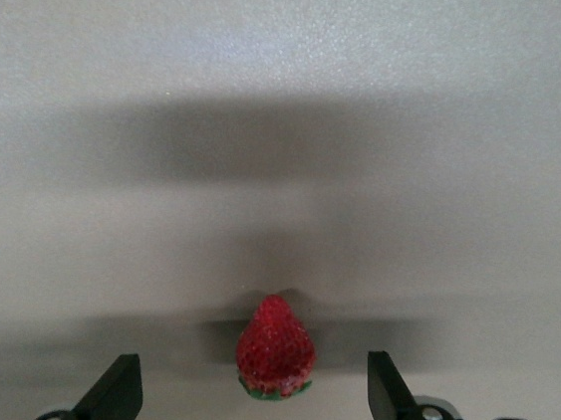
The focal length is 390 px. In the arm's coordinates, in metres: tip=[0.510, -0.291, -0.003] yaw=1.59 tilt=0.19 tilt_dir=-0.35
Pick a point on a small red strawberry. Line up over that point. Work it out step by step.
Small red strawberry: pixel (274, 350)
Spot straight below the gripper: (255, 358)
Gap right in the image: about 0.009 m
Gap up in the image: about 0.016 m
Image right, in the arm's axes = (cos(yaw), sin(yaw)) = (cos(1.59), sin(1.59)) = (-0.019, 1.000)
Image up, in the arm's axes = (-sin(yaw), cos(yaw)) = (-1.000, -0.019)
Move = gap right * image right + gap up * image up = 0.009 * (-0.019, 1.000) + 0.016 * (-1.000, -0.019) = (-0.016, 0.009) m
Target = tip + move = (0.510, -0.291) + (-0.016, 0.009) = (0.494, -0.282) m
Distance to move = sqrt((-0.016)^2 + 0.009^2) = 0.018 m
Already lined up (within 0.02 m)? 0.018 < 0.02, so yes
